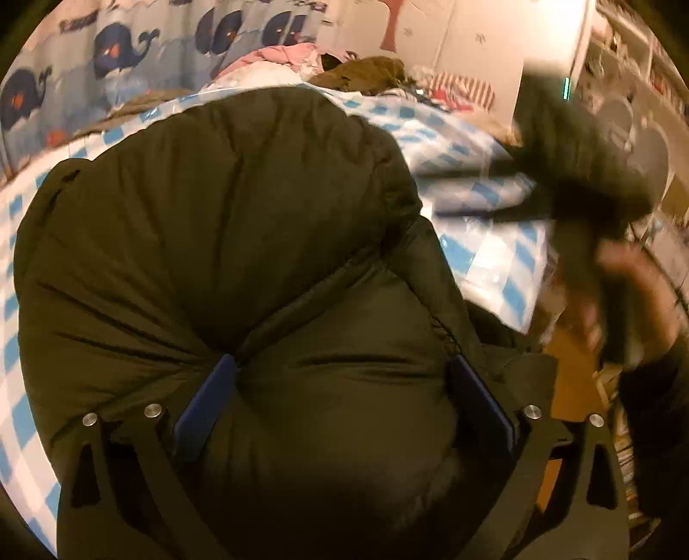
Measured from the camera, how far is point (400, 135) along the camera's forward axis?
0.53m

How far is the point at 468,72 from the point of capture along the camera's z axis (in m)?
0.91

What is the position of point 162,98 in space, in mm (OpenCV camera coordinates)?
(-541, -554, 507)

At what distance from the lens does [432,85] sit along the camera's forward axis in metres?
0.92

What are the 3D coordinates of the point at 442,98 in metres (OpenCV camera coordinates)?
(0.409, -0.757, 0.839)

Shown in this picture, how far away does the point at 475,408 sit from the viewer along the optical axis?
82 mm

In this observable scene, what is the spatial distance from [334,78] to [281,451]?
1280 mm

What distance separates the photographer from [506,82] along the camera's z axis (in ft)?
2.69

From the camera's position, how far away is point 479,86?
90.7cm

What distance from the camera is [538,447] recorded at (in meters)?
0.05

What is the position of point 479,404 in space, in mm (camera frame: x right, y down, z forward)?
(50, 44, 80)

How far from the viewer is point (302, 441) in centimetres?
7.7

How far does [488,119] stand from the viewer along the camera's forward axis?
2.143 feet
